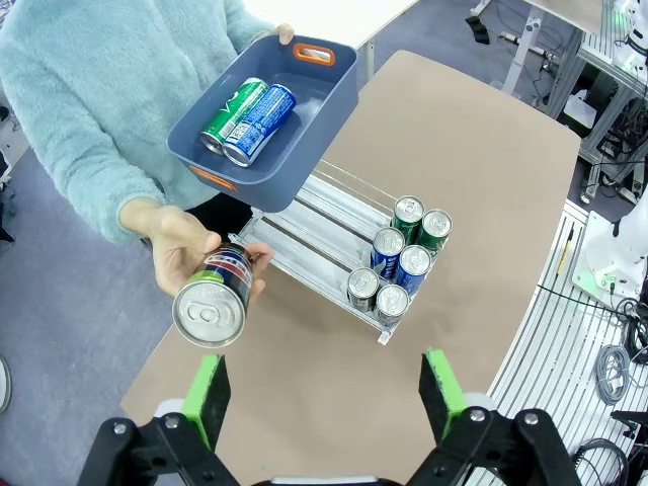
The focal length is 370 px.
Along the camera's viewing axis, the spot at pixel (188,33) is 21.1 inches out.
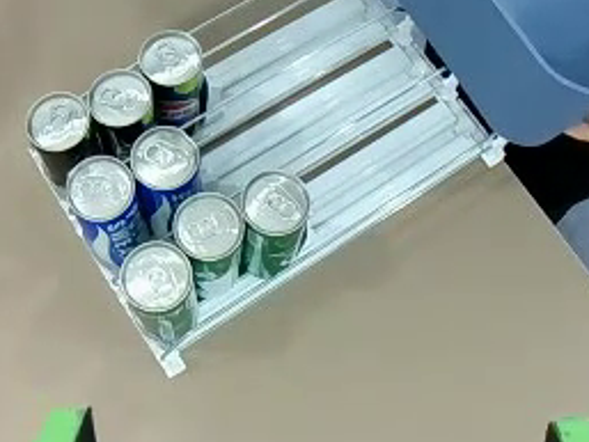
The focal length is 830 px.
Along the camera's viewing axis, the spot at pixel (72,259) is 28.4 inches out.
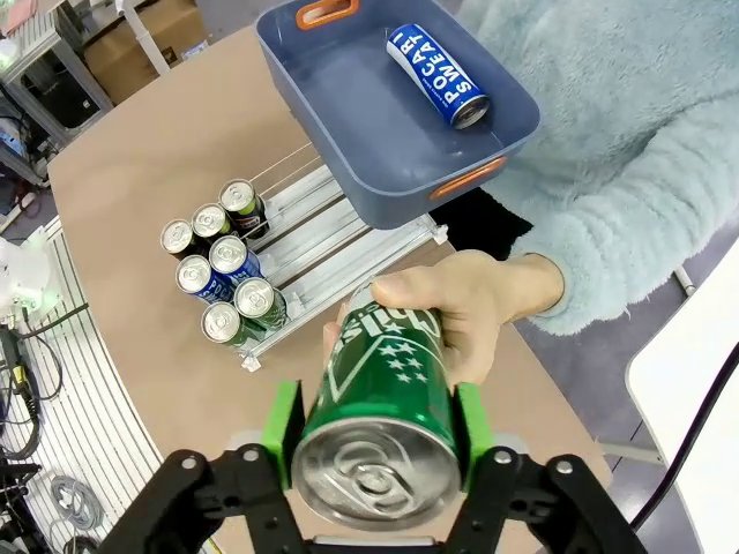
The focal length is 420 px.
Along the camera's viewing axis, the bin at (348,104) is 17.0 inches out.
